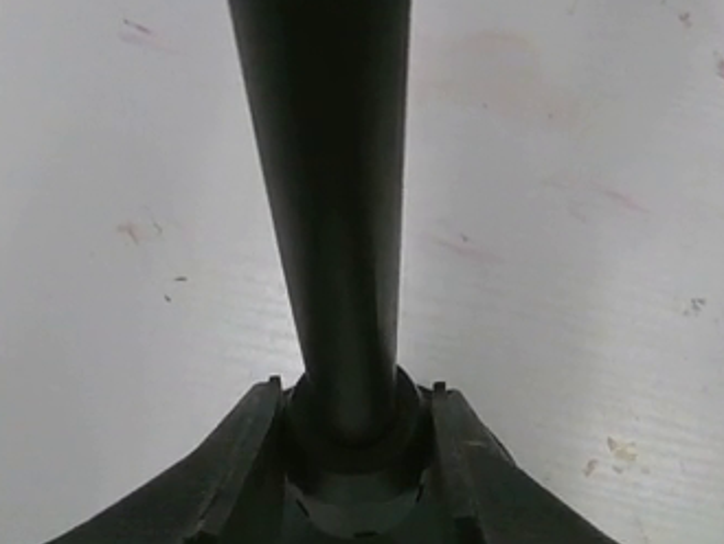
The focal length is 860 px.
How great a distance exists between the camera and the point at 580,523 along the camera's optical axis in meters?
0.087

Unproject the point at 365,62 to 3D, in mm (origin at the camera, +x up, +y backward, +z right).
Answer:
(17, -70, 0)

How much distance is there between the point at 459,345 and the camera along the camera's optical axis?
0.288 metres

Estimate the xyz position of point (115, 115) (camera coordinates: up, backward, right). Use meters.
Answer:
(0.057, -0.317, -0.089)

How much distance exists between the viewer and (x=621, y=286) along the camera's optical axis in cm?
29.9

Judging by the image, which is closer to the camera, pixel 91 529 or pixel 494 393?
pixel 91 529

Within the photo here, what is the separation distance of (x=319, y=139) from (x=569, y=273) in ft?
0.775

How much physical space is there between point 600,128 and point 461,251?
0.248 feet

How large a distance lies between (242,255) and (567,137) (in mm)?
128

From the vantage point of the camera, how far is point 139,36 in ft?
1.085

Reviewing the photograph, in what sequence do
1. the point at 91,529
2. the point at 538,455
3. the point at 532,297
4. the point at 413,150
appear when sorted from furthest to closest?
the point at 413,150 → the point at 532,297 → the point at 538,455 → the point at 91,529

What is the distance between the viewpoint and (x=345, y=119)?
0.075m

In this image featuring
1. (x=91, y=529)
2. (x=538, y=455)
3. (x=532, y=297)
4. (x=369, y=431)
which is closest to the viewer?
(x=91, y=529)

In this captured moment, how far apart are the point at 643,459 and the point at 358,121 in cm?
23.2

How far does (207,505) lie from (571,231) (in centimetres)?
23.5

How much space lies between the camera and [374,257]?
9.4 centimetres

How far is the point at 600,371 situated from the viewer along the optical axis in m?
0.286

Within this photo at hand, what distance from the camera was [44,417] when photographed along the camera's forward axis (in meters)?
0.273

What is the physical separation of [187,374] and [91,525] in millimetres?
193

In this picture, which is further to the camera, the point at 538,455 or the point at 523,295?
the point at 523,295

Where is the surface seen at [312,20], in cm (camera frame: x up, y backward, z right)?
(1.9, -6.5, -0.4)

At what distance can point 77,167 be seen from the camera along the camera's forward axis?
308 millimetres

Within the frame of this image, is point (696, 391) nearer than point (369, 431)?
No
